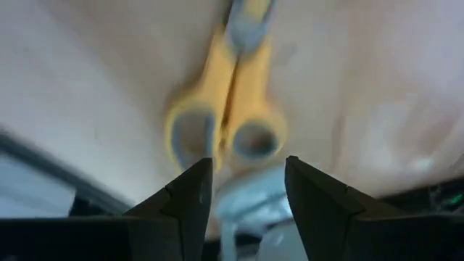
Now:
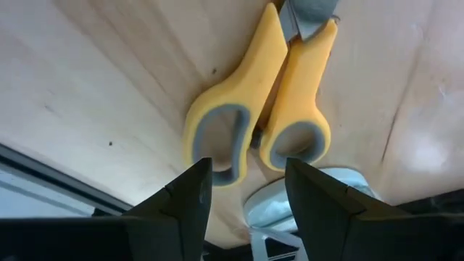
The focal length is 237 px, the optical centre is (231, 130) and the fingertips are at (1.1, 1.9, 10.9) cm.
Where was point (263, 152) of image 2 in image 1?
[228, 146]
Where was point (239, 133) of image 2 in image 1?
[209, 133]
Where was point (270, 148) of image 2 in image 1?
[233, 144]
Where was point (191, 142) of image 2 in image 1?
[169, 139]
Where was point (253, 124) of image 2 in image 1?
[219, 124]
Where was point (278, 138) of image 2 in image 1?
[239, 135]
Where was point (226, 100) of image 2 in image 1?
[194, 101]
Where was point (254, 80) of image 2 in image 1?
[216, 87]
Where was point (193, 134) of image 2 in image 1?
[171, 132]
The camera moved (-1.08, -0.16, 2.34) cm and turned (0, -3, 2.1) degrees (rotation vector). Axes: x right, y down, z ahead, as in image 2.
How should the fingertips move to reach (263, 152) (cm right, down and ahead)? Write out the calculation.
In image 1: (228, 146)
Lens distortion: small
With the camera's turn undone = (228, 146) rotated by (0, 3, -2.1) degrees = (241, 146)
Shift in x = 241 - 263 = -22 px
Pixels from centre = 241 - 231 = 10 px
Depth = (focal length * move right - pixels from centre * move ahead) / shift = (237 * (-1.08) - 10 * 2.34) / (-22) = (-255.96 - 23.4) / (-22) = -279.36 / (-22) = 12.7 cm
Right of the camera = (x - centre x) * depth / focal length = (263 - 231) * 12.7 / 237 = 1.7 cm
Down from the camera = (y - centre y) * depth / focal length = (152 - 130) * 12.7 / 237 = 1.2 cm
From the fingertips = (right, down, depth) - fingertips = (1.7, 1.2, 12.7) - (1.1, 1.9, 10.9) = (0.6, -0.7, 1.8) cm
Would closing now pinch that exact spot? no
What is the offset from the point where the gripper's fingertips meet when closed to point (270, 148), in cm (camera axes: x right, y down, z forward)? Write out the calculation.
In image 1: (233, 144)
Lens distortion: small
With the camera's turn undone = (233, 144) rotated by (0, 3, -2.1) degrees = (246, 144)
Shift in x = 246 - 270 = -24 px
Pixels from centre = 246 - 231 = 15 px
Depth = (focal length * move right - pixels from centre * move ahead) / shift = (237 * (-1.08) - 15 * 2.34) / (-24) = (-255.96 - 35.1) / (-24) = -291.06 / (-24) = 12.1 cm
Right of the camera = (x - centre x) * depth / focal length = (270 - 231) * 12.1 / 237 = 2.0 cm
Down from the camera = (y - centre y) * depth / focal length = (148 - 130) * 12.1 / 237 = 0.9 cm
From the fingertips = (right, down, depth) - fingertips = (2.0, 0.9, 12.1) - (1.1, 1.9, 10.9) = (0.9, -1.0, 1.2) cm
Would closing now pinch that exact spot? maybe
